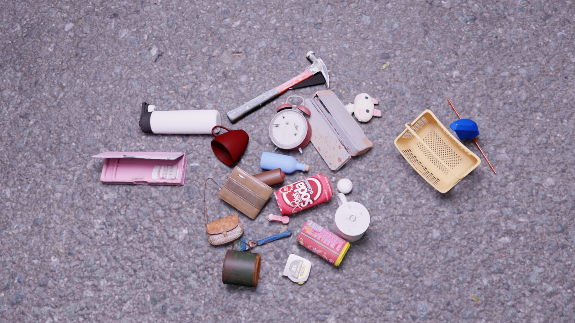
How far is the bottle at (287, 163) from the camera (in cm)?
112.2
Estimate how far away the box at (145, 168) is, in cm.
111.9
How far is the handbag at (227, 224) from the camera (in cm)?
109.9
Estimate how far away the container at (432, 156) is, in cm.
103.2
